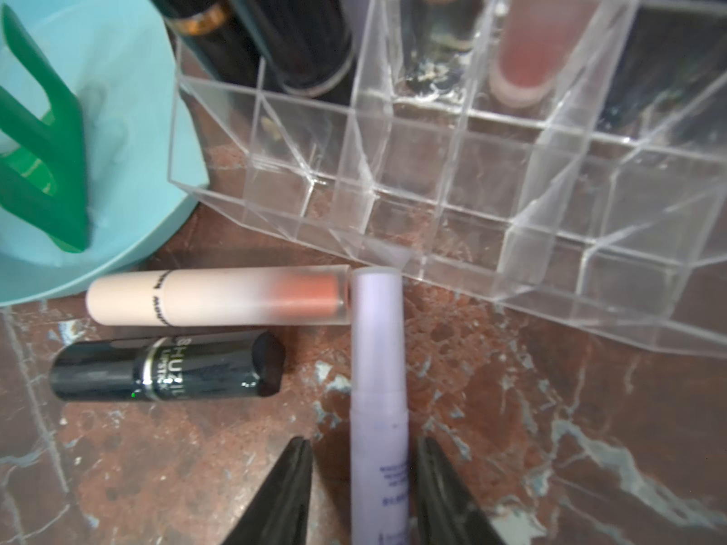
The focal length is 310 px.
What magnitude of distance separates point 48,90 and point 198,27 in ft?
0.361

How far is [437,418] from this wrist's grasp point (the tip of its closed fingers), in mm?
26

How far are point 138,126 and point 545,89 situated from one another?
0.156 metres

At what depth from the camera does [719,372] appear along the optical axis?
0.090 metres

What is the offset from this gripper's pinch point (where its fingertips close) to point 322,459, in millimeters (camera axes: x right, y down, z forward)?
(-13, 7, 7)

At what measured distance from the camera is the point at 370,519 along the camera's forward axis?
8.5 centimetres

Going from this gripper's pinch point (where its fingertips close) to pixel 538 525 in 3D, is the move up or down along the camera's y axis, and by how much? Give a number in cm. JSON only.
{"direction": "down", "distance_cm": 1.8}

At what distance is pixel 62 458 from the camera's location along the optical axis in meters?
0.117

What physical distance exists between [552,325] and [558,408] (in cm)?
2.3

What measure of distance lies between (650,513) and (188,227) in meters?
0.176

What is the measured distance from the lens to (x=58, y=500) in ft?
0.375

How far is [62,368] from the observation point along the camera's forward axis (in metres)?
0.101

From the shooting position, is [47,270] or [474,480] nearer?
[474,480]

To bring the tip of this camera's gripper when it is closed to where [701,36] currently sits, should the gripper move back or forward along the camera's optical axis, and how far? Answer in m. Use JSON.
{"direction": "back", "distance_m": 0.037}

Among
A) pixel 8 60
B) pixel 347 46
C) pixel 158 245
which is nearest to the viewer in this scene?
pixel 347 46

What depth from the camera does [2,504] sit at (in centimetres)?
11.7

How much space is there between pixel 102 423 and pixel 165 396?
0.151 ft

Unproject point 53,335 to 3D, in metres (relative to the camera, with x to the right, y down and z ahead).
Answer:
(-0.130, 0.025, 0.126)

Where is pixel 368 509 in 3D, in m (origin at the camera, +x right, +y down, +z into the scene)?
(0.001, 0.061, 0.085)

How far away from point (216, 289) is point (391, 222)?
0.063 meters

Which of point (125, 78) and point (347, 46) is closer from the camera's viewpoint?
point (347, 46)

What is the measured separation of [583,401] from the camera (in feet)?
0.309

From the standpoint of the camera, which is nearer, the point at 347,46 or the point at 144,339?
the point at 347,46

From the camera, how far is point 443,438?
0.321 ft

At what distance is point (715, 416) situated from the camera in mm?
89

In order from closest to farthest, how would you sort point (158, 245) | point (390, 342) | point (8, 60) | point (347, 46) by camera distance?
point (347, 46) → point (390, 342) → point (158, 245) → point (8, 60)

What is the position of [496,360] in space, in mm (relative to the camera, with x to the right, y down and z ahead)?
(43, 27, 99)
